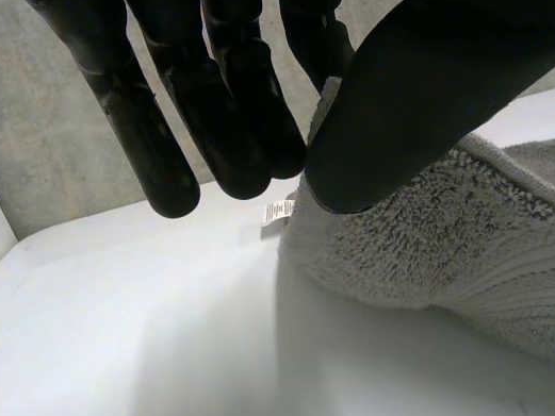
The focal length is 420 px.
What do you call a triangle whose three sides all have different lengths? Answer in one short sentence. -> It is called a scalene triangle.
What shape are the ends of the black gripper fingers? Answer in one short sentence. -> The ends of the fingers are rounded.
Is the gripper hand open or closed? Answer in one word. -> Open
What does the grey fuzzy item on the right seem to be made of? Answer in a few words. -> Terry cloth fabric
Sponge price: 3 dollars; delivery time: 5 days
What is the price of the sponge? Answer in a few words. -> 3 dollars
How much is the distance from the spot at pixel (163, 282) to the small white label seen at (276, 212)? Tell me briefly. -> It comes to 6.1 inches.
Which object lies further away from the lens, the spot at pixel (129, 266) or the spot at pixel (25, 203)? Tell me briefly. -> The spot at pixel (25, 203), it's more distant.
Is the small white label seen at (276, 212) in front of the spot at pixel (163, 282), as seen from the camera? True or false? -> false
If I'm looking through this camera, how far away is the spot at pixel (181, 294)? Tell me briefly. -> Its depth is about 16.0 inches.
